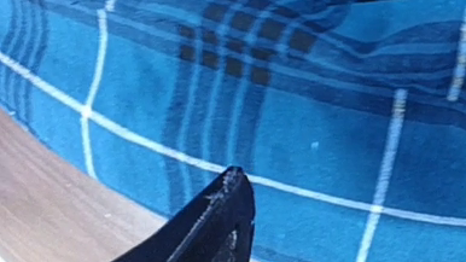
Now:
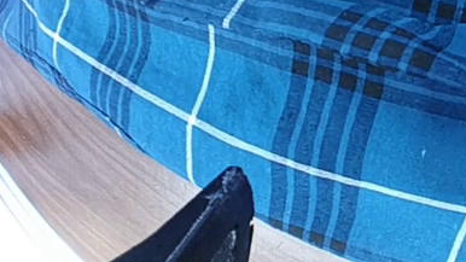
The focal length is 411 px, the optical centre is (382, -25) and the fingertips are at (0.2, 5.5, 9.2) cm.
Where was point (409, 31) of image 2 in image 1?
[294, 11]
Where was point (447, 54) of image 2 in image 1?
[331, 35]
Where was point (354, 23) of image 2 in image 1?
[233, 2]
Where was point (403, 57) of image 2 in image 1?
[282, 38]
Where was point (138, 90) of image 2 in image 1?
[38, 81]
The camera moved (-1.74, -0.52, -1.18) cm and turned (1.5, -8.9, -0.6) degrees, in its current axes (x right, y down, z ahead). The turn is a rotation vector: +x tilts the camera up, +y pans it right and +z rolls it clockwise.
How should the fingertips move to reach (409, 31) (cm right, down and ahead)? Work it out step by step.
In image 1: (294, 11)
Lens distortion: small
Without the rotation = (294, 11) rotated by (-1.5, 8.9, 0.6) degrees = (359, 20)
Shift in x = 359 − 409 = -50 px
Pixels from centre = 359 − 382 = -23 px
Depth = (focal length × move right − pixels from centre × move ahead) ÷ shift = (411 × (-1.74) − (-23) × (-1.18)) ÷ (-50) = (-715.14 − 27.14) ÷ (-50) = -742.28 ÷ (-50) = 14.8 cm
Right of the camera = (x − centre x) × depth ÷ focal length = (409 − 382) × 14.8 ÷ 411 = 1.0 cm
Down from the camera = (y − centre y) × depth ÷ focal length = (31 − (-25)) × 14.8 ÷ 411 = 2.0 cm
Offset = (right, down, depth) − fingertips = (1.0, 2.0, 14.8) − (0.2, 5.5, 9.2) = (0.8, -3.5, 5.6) cm
Is that point where the fingertips would close? no
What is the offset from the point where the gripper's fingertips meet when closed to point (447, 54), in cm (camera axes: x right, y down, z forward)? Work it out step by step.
In image 1: (331, 35)
Lens distortion: small
Without the rotation = (331, 35) rotated by (-1.5, 8.9, 0.6) degrees = (394, 45)
Shift in x = 394 − 447 = -53 px
Pixels from centre = 394 − 382 = 12 px
Depth = (focal length × move right − pixels from centre × move ahead) ÷ shift = (411 × (-1.74) − 12 × (-1.18)) ÷ (-53) = (-715.14 − (-14.16)) ÷ (-53) = -700.98 ÷ (-53) = 13.2 cm
Right of the camera = (x − centre x) × depth ÷ focal length = (447 − 382) × 13.2 ÷ 411 = 2.1 cm
Down from the camera = (y − centre y) × depth ÷ focal length = (54 − (-25)) × 13.2 ÷ 411 = 2.5 cm
Offset = (right, down, depth) − fingertips = (2.1, 2.5, 13.2) − (0.2, 5.5, 9.2) = (1.9, -3.0, 4.0) cm
Is that point where the fingertips would close? no
